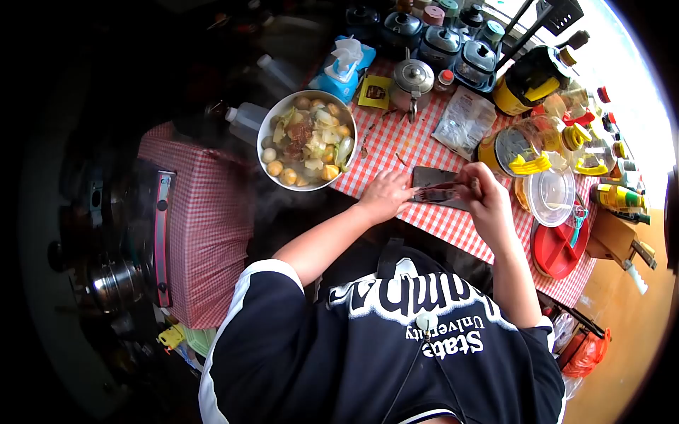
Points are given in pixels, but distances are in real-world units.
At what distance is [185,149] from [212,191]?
0.228 meters

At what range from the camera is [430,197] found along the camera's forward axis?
0.325 metres

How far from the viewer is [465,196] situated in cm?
25.9

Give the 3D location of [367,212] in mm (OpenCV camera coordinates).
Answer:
(32, -10, 411)

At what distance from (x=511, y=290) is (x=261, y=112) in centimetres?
74.9

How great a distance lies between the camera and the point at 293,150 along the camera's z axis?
0.427 metres

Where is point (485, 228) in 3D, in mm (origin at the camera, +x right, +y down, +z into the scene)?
(175, 14, 242)

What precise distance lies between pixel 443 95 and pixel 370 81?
0.599 ft

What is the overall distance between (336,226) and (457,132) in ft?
1.141

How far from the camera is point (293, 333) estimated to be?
0.632 ft

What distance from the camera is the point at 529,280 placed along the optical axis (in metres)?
0.234

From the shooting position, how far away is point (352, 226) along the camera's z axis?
402 millimetres

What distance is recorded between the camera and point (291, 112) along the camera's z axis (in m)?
0.428

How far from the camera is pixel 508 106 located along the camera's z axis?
36.1 centimetres

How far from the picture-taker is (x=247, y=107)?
1.845 feet

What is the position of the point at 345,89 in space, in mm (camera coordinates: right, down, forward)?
(-10, -279, 411)
